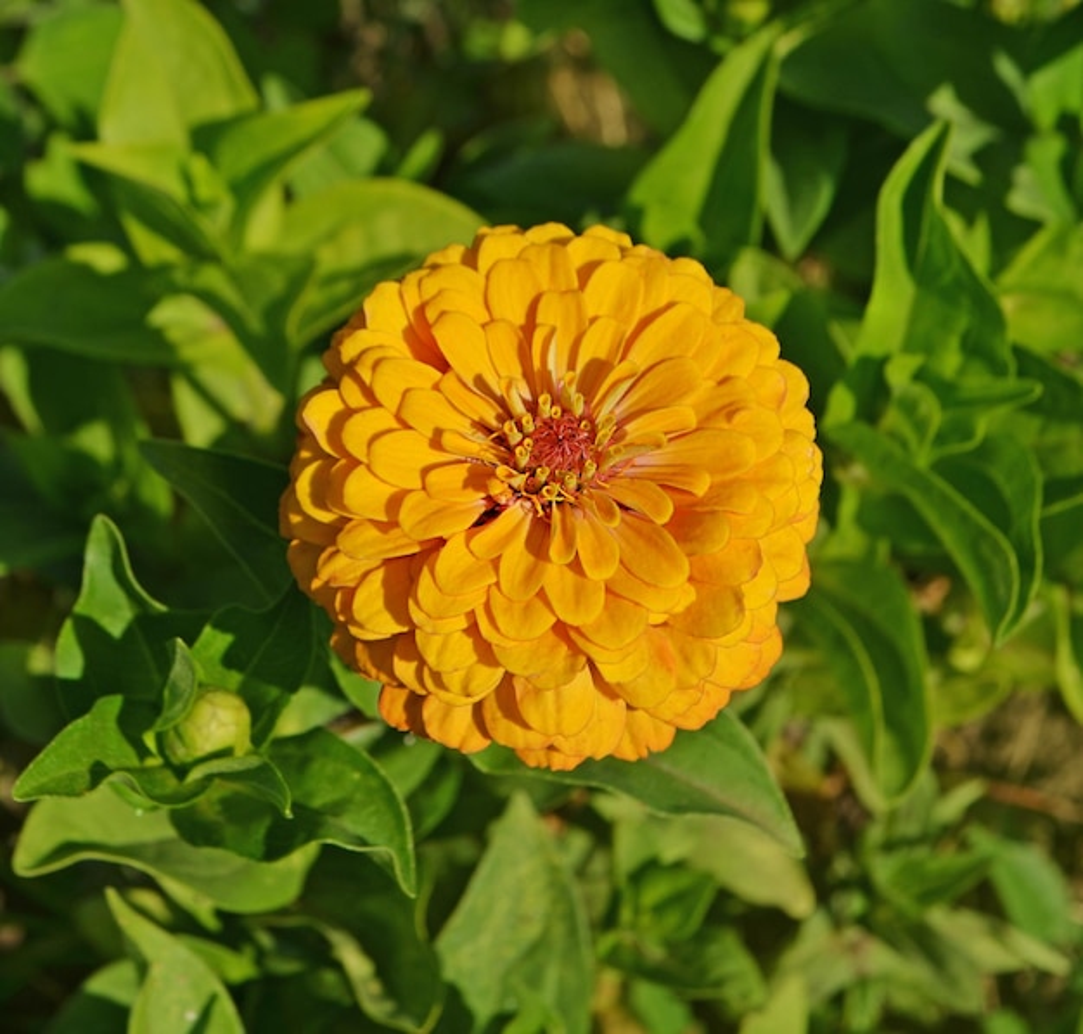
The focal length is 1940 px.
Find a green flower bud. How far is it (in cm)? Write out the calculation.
Position in the image: (210, 728)
Edge pixels: (166, 753), (246, 709)
Size in pixels = sqrt((246 - 166)**2 + (753 - 709)**2) = 91 px
Actual size ~ 1.4 cm
Depth = focal length * actual size / size in pixels = 1940 * 1.4 / 91 = 29.8 cm
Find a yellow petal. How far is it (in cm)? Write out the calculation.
Position in the image: (525, 562)
Edge pixels: (512, 599), (542, 521)
Size in pixels = sqrt((542 - 512)**2 + (599 - 521)**2) = 84 px
Actual size ~ 1.2 cm
Depth = focal length * actual size / size in pixels = 1940 * 1.2 / 84 = 27.7 cm
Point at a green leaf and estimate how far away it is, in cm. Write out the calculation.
Position in the image: (685, 777)
Edge pixels: (471, 756), (779, 791)
Size in pixels = sqrt((779 - 471)**2 + (791 - 756)**2) = 310 px
Actual size ~ 5.0 cm
Depth = focal length * actual size / size in pixels = 1940 * 5.0 / 310 = 31.3 cm
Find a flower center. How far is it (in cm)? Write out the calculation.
Position in the image: (554, 448)
Edge pixels: (516, 493), (585, 405)
Size in pixels = sqrt((585 - 516)**2 + (493 - 405)**2) = 112 px
Actual size ~ 1.7 cm
Depth = focal length * actual size / size in pixels = 1940 * 1.7 / 112 = 29.4 cm
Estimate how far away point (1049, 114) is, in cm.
38.3
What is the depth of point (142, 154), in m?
0.368
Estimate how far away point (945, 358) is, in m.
0.359
